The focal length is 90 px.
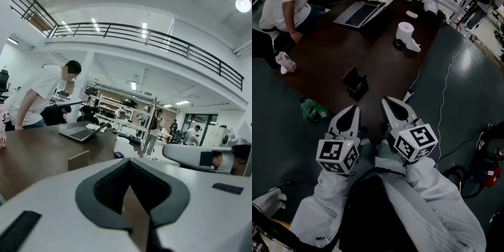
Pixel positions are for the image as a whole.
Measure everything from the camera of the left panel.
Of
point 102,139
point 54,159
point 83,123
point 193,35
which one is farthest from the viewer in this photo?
point 193,35

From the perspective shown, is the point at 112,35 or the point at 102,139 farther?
the point at 112,35

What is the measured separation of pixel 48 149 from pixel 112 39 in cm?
283.0

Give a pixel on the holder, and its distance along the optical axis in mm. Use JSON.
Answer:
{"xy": [78, 160], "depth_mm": 242}

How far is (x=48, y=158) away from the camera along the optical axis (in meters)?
0.359

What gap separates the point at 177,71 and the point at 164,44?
981 millimetres

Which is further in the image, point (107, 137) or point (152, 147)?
point (152, 147)

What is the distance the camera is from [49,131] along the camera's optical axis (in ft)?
1.966

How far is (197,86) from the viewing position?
231.4 cm

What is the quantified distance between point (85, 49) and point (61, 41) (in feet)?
3.667

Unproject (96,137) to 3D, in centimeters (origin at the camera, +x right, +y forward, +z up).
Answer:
(-26.2, 83.0, -10.9)

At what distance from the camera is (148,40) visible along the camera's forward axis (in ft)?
6.553

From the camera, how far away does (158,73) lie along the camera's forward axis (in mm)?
2460

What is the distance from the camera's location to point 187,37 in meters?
1.945

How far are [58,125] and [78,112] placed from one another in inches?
67.95

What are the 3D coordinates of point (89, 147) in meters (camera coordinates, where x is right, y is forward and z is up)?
(-0.246, 0.624, -0.148)

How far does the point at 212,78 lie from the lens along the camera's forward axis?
187.1cm

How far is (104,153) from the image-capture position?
61.2cm
